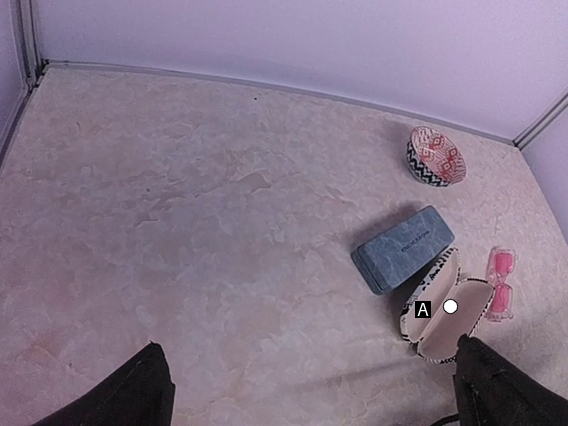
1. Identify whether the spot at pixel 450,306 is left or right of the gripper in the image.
right
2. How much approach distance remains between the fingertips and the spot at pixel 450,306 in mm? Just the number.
248
